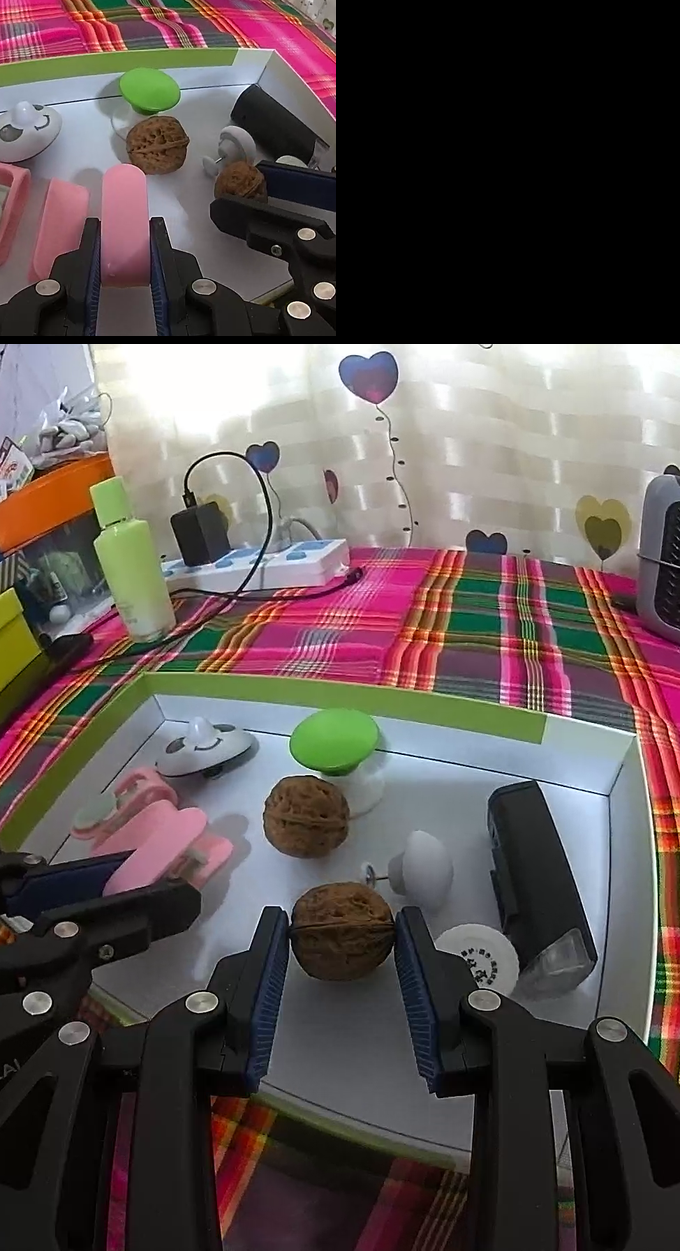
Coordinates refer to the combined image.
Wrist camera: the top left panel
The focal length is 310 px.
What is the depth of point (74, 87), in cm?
17.7
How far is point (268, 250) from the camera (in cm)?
10.4
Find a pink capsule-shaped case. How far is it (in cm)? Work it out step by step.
Pixel: (124, 209)
Endpoints: (101, 226), (148, 225)
Apparent size = sqrt((148 - 101)**2 + (226 - 225)**2) = 47 px
Physical size ~ 1.7 cm
Distance = focal length * physical size / apparent size = 310 * 1.7 / 47 = 11.2 cm
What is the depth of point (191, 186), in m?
0.161
